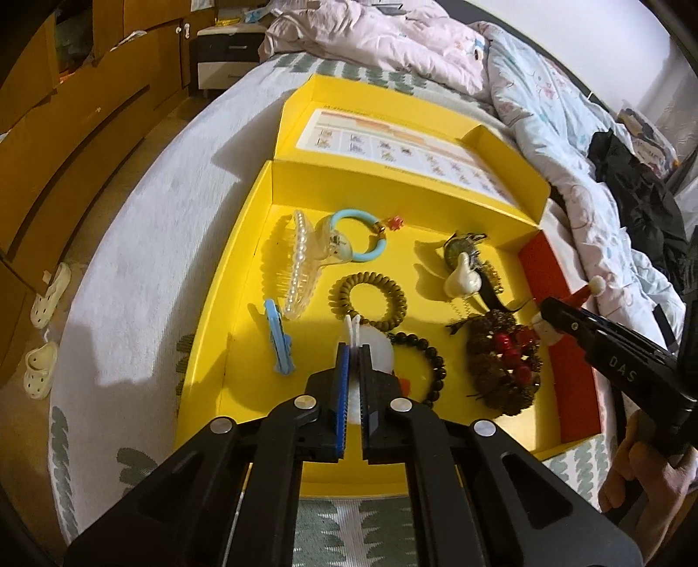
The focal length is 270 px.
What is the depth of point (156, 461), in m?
0.121
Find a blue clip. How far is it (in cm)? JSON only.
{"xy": [279, 339], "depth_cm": 18.3}
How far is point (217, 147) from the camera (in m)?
0.281
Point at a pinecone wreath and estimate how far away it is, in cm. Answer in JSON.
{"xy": [501, 370], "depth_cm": 19.3}
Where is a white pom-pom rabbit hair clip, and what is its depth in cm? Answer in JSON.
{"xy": [379, 353], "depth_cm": 14.3}
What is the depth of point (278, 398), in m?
0.168
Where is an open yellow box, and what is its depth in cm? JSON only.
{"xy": [244, 270], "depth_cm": 20.3}
